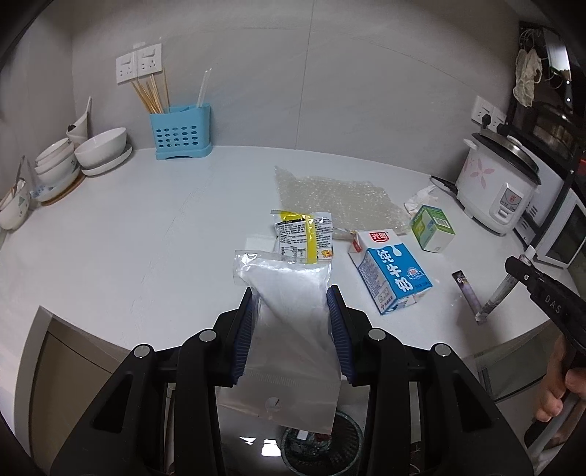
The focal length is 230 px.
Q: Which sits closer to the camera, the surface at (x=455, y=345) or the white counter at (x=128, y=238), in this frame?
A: the surface at (x=455, y=345)
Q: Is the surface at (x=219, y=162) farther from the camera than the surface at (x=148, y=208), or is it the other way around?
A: the surface at (x=219, y=162)
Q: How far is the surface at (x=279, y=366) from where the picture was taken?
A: about 11.1 centimetres
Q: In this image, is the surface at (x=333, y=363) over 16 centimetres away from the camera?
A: no
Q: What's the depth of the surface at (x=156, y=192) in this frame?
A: about 39.5 centimetres
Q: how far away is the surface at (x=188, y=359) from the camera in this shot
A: about 6.1 centimetres
